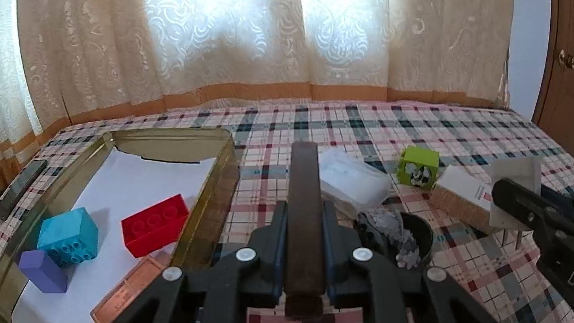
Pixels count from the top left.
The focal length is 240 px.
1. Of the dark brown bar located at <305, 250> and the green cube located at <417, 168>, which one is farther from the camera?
green cube
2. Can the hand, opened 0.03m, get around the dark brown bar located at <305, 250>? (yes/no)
yes
